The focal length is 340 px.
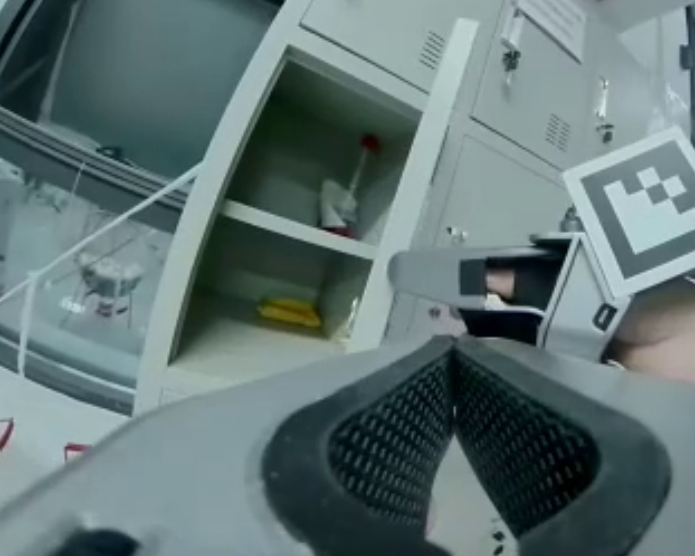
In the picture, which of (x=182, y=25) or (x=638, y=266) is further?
(x=182, y=25)

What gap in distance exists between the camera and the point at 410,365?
0.335 feet

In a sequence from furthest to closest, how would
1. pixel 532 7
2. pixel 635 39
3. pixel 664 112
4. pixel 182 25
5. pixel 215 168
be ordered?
pixel 635 39, pixel 182 25, pixel 664 112, pixel 532 7, pixel 215 168

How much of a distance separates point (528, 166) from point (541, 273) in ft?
1.50

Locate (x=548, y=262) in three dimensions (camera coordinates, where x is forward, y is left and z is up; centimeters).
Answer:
(14.9, -9.7, 0.3)

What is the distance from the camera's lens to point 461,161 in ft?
1.54

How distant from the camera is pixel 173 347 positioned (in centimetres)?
42.8

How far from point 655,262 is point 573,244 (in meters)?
0.04

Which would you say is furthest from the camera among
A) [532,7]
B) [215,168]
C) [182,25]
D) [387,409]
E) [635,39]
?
[635,39]

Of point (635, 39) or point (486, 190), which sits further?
point (635, 39)

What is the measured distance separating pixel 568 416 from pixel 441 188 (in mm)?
444

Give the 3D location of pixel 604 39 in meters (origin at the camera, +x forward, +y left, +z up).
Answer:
(0.509, -0.602, 0.553)

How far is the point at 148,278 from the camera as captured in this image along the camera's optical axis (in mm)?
1567

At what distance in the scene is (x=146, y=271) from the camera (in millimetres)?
1556

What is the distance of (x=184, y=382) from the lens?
430 mm

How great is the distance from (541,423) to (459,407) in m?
0.04

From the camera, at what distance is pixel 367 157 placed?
0.74 metres

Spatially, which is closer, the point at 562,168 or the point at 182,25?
the point at 562,168

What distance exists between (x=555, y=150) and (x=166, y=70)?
1.28m

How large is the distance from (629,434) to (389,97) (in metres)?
0.47

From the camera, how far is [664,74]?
127.7cm

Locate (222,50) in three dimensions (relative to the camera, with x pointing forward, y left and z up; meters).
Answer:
(1.051, 0.501, 0.768)

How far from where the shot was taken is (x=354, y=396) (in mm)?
88
